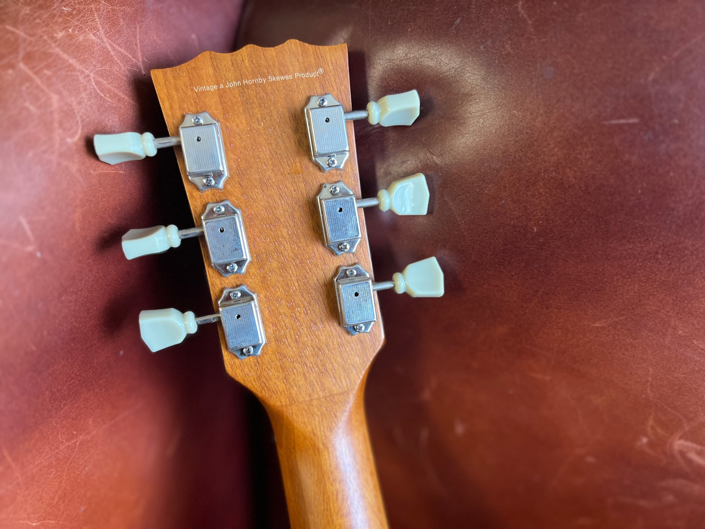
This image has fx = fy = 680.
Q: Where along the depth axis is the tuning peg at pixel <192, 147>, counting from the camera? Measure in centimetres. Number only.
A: 31.5
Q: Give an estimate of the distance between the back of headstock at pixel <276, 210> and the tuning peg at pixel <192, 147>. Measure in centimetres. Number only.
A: 4.9
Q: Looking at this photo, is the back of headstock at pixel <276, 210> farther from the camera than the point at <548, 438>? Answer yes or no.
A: No.
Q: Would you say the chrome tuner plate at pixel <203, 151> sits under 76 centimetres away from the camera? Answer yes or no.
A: Yes.
